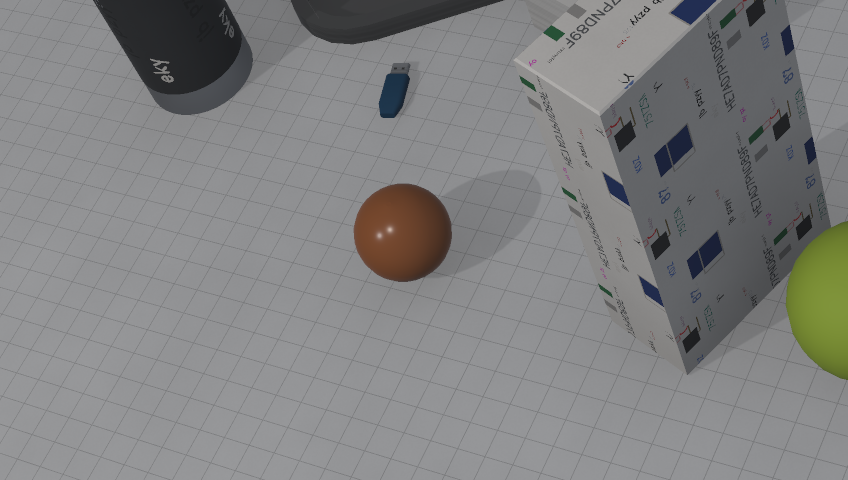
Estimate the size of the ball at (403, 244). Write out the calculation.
Real span ≈ 3.9 cm
Opposite edges: (403, 183), (403, 281)
Span in pixels = 281 - 183 = 98 px
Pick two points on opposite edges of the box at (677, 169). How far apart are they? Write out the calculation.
Real span ≈ 9.2 cm
Opposite edges: (571, 210), (808, 120)
Span in pixels = sqrt((808 - 571)^2 + (210 - 120)^2) = 254 px
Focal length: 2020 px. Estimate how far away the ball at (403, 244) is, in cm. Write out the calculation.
Distance from the camera = focal length * real span / span in pixels = 2020 * 3.9 / 98 = 80.4 cm
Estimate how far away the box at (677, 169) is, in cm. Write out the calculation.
Distance from the camera = focal length * real span / span in pixels = 2020 * 9.2 / 254 = 73.2 cm
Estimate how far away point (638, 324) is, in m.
0.764
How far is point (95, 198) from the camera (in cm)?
90.1
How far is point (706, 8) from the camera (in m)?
0.650
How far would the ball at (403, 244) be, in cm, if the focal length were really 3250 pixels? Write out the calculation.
Distance from the camera = focal length * real span / span in pixels = 3250 * 3.9 / 98 = 129.3 cm
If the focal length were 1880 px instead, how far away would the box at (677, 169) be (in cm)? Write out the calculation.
Distance from the camera = focal length * real span / span in pixels = 1880 * 9.2 / 254 = 68.1 cm
